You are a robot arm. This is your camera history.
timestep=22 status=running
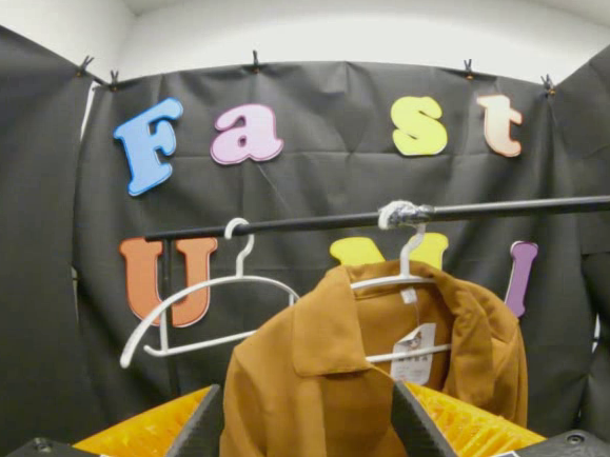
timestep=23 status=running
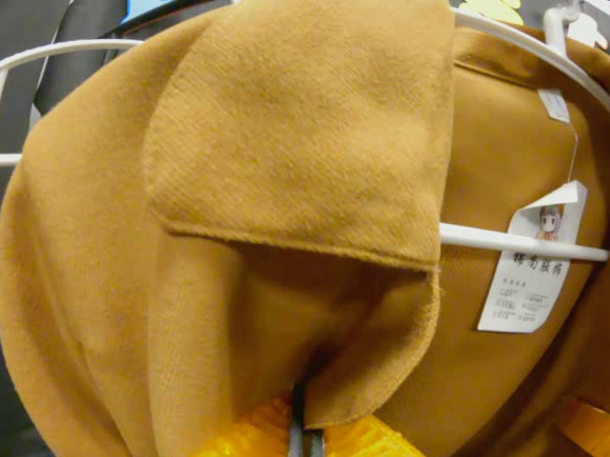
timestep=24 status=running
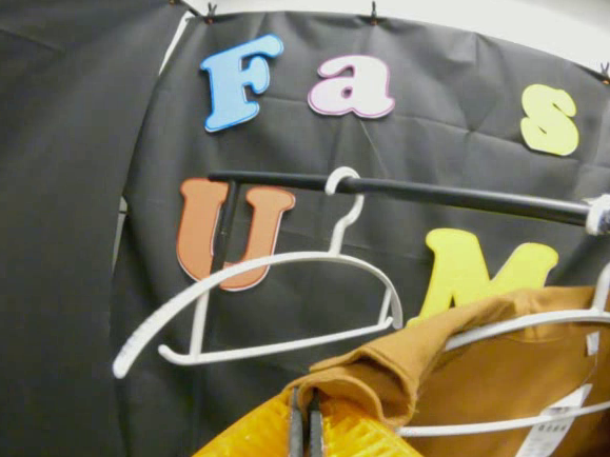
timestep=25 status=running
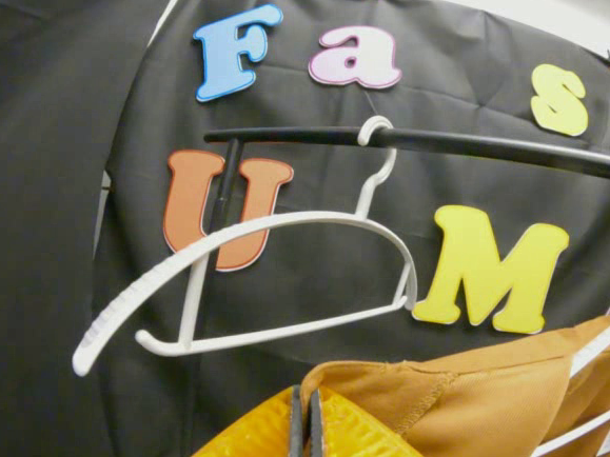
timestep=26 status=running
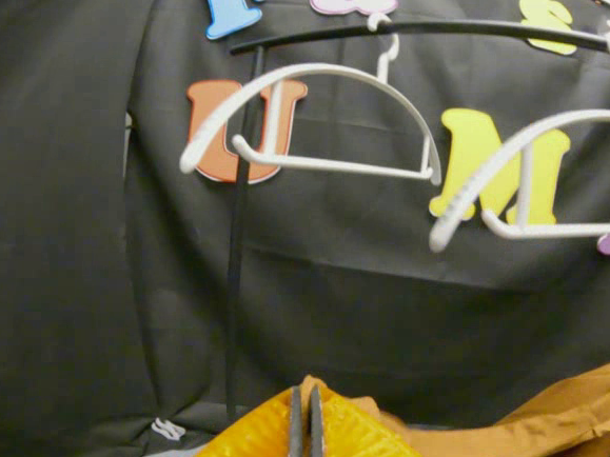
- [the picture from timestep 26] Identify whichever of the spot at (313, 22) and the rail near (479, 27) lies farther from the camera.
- the spot at (313, 22)
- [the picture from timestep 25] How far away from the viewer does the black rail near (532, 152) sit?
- about 15.5 cm
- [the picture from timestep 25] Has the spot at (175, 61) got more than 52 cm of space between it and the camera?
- yes
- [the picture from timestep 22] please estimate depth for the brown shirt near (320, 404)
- about 25.1 cm
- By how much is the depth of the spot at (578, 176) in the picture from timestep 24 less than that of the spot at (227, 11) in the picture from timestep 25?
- 11.8 cm
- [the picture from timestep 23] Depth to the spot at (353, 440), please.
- about 8.5 cm
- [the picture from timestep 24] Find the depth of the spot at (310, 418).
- about 10.3 cm
